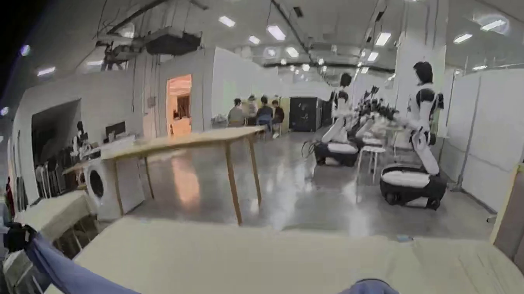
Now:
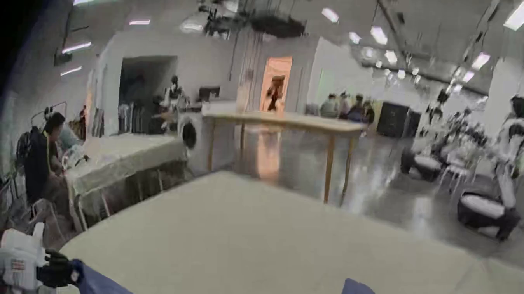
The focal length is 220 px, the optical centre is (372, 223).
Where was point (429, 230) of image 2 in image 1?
[353, 220]
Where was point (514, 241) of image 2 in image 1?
[448, 205]
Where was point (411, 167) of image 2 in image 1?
[326, 156]
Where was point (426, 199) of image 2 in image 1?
[348, 186]
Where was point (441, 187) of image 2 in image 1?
[360, 169]
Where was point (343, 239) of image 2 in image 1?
[237, 264]
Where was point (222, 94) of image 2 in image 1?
[128, 128]
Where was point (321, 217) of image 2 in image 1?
[214, 243]
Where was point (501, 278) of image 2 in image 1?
[436, 257]
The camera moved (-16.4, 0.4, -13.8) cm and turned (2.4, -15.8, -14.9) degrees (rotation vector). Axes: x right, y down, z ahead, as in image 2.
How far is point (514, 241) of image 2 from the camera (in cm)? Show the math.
Match in image 1: (448, 205)
Lens distortion: too large to triangulate
Estimated depth ≈ 243.3 cm
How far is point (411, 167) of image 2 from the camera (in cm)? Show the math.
Match in image 1: (326, 156)
Lens distortion: small
Corrected for the turn = (326, 156) rotated by (-2.4, 15.8, 14.9) degrees = (404, 165)
Shift in x = 404 − 411 = -7 px, too small to triangulate
Estimated depth ≈ 354.0 cm
